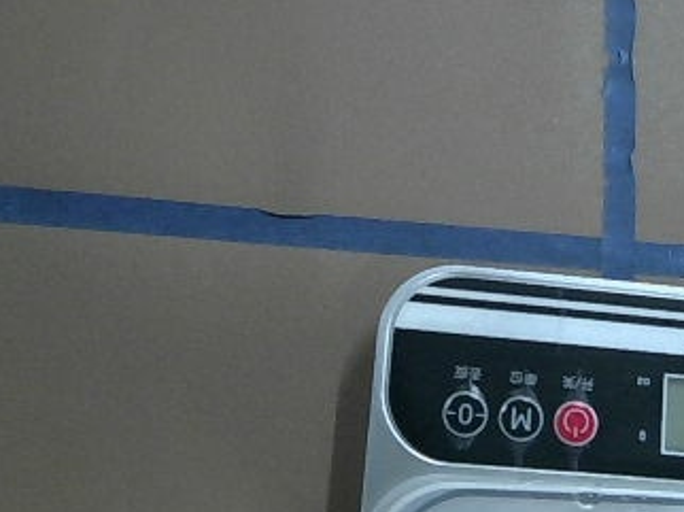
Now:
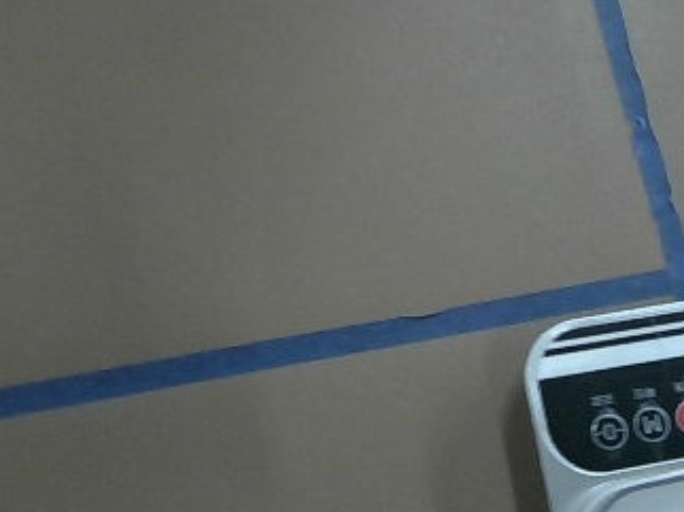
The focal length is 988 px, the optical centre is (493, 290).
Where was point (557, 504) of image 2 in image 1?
[371, 485]
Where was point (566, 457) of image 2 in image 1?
[400, 431]
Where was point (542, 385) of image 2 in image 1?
[398, 335]
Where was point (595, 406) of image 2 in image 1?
[458, 378]
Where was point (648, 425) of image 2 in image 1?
[516, 419]
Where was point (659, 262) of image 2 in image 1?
[596, 228]
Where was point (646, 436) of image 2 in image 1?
[510, 431]
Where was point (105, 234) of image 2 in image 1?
out of view
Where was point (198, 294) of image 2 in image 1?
[12, 112]
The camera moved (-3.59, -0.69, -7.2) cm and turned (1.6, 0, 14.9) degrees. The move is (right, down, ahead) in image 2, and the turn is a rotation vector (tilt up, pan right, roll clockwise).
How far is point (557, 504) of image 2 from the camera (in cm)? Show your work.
In image 1: (371, 485)
Lens distortion: small
Corrected for the turn = (371, 485) rotated by (-1.6, 0, -14.9) degrees = (428, 539)
Disparity in x = 428 - 557 = -129 px
Pixels from centre = 428 - 493 = -65 px
Depth = (focal length * move right - pixels from centre * move ahead) / disparity = (988 * (-3.59) - (-65) * (-7.2)) / (-129) = (-3546.92 - 468) / (-129) = -4014.92 / (-129) = 31.1 cm
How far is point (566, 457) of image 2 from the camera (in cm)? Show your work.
In image 1: (400, 431)
Lens distortion: small
Corrected for the turn = (400, 431) rotated by (-1.6, 0, -14.9) degrees = (443, 478)
Disparity in x = 443 - 566 = -123 px
Pixels from centre = 443 - 493 = -50 px
Depth = (focal length * move right - pixels from centre * move ahead) / disparity = (988 * (-3.59) - (-50) * (-7.2)) / (-123) = (-3546.92 - 360) / (-123) = -3906.92 / (-123) = 31.8 cm
